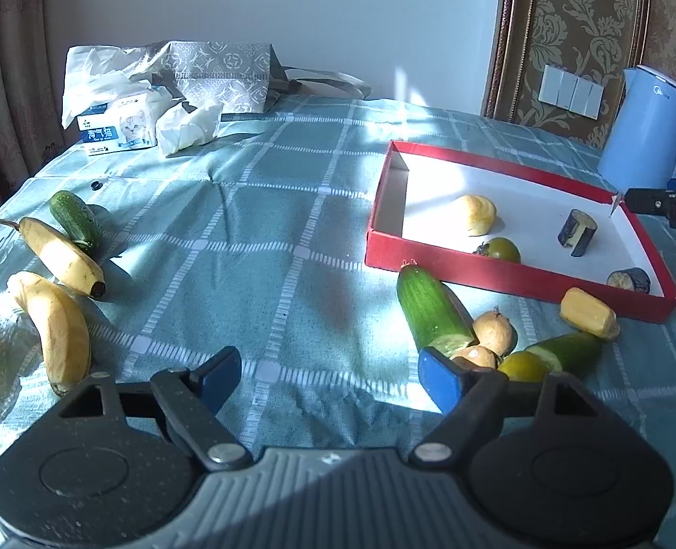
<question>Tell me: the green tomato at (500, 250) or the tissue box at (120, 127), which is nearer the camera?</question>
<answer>the green tomato</answer>
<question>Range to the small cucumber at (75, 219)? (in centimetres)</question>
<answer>25.5 centimetres</answer>
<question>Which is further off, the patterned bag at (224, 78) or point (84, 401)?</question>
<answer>the patterned bag at (224, 78)</answer>
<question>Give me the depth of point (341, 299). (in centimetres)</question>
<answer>24.4 centimetres</answer>
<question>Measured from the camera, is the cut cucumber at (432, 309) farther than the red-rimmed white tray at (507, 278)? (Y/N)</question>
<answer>N</answer>
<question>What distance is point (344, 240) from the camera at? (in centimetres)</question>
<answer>29.4 centimetres</answer>
